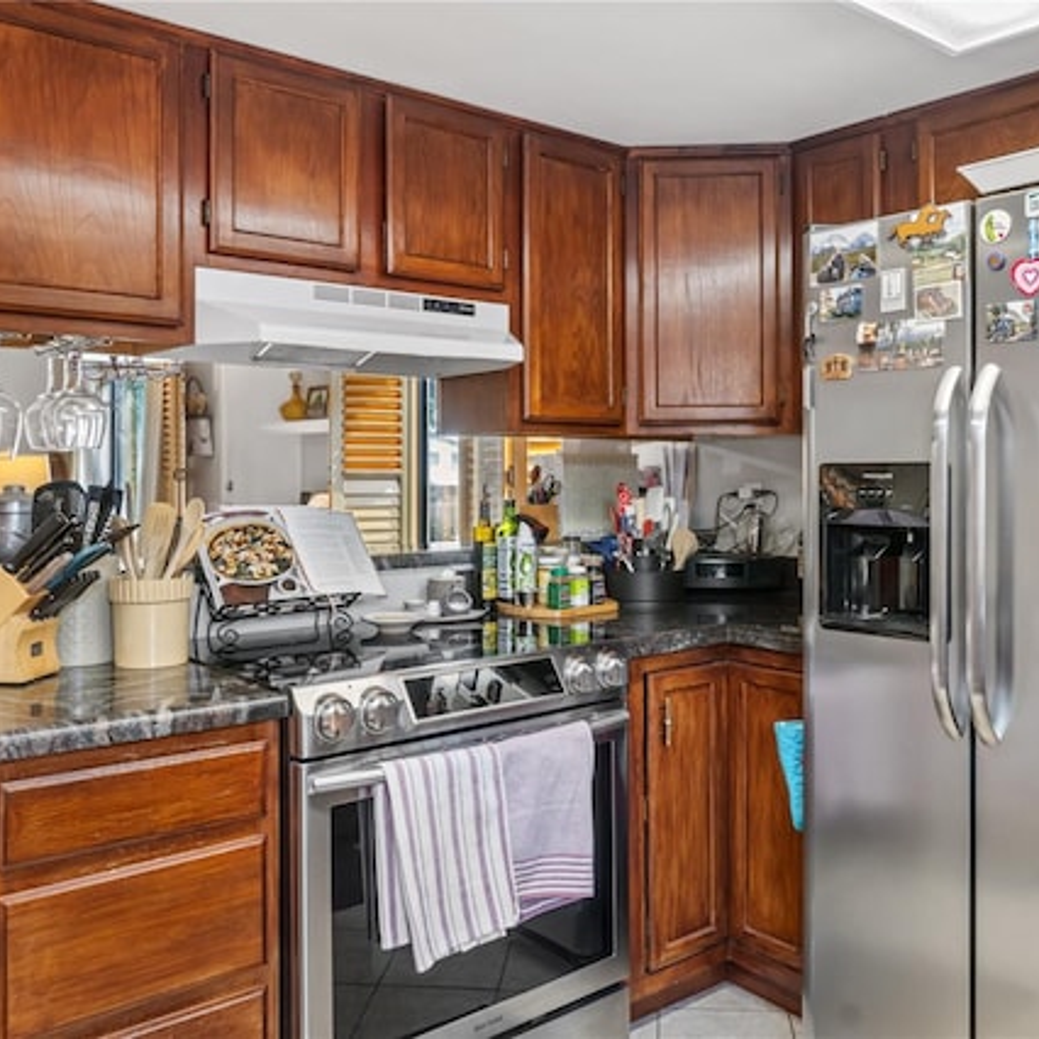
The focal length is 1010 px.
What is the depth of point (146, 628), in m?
2.039
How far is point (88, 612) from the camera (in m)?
2.064
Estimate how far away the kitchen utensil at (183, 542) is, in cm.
208.8
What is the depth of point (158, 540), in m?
2.086
